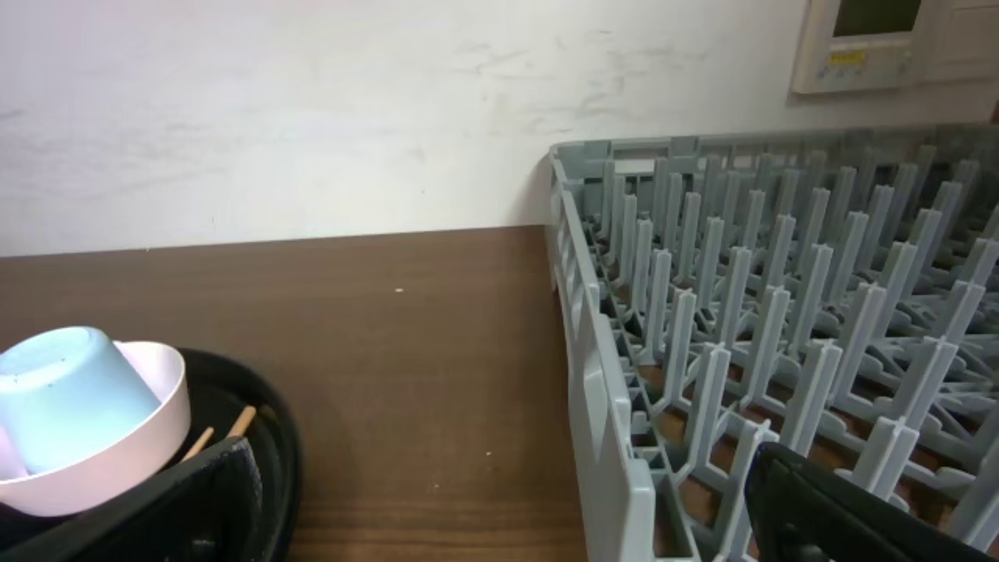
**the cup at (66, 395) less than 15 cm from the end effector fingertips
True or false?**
false

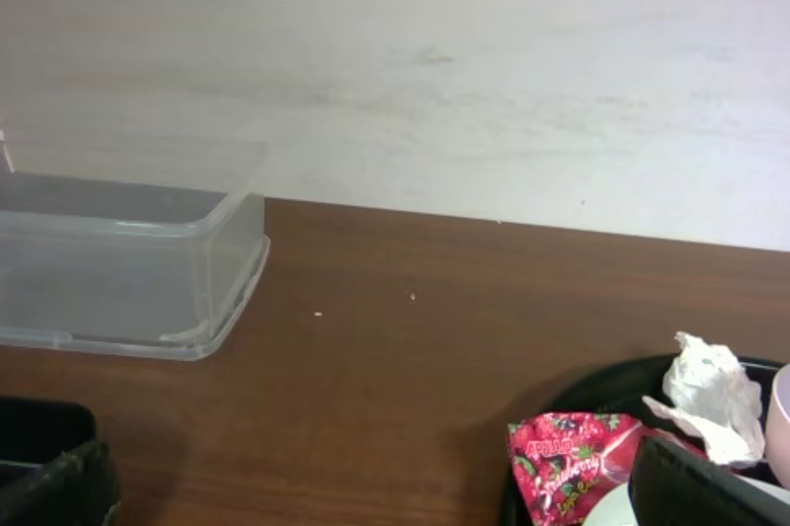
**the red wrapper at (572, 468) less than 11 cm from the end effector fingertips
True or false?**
false

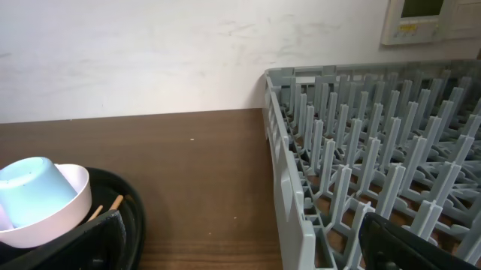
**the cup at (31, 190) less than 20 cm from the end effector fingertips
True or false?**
false

